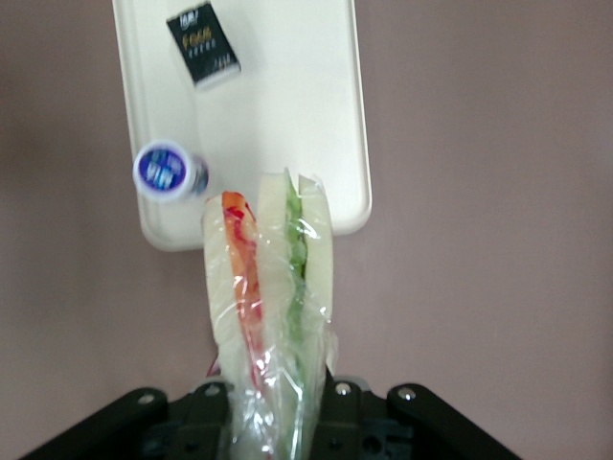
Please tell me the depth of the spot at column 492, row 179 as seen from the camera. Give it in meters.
0.44
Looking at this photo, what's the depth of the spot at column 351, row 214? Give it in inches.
17
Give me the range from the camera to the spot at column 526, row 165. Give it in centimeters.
44
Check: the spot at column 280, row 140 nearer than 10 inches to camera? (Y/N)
N
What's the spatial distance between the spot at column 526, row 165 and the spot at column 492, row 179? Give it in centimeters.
4
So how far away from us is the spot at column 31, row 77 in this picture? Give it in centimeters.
41
